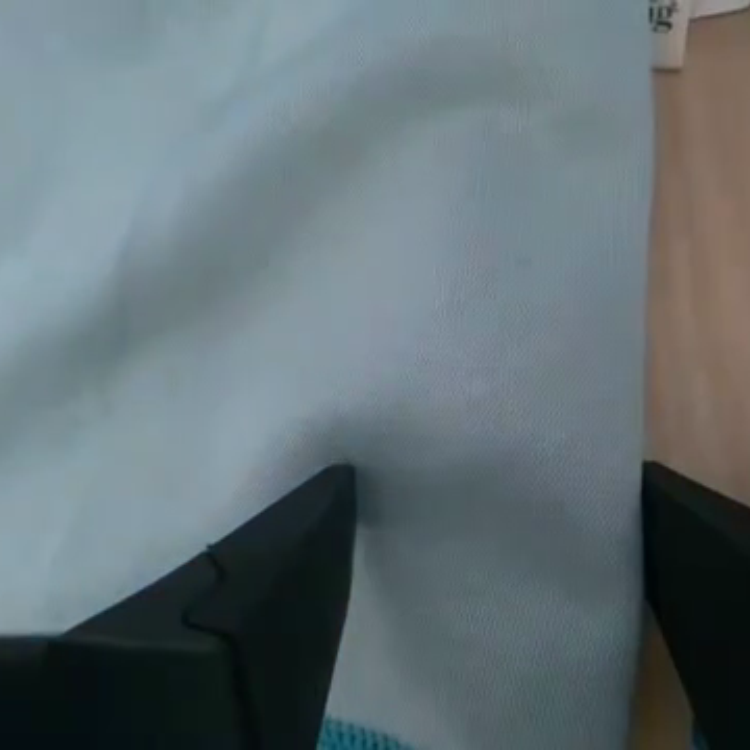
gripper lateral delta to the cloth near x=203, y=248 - left 5 centimeters
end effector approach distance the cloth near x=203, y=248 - 3 centimeters
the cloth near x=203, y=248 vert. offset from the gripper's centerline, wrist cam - up 4 centimeters
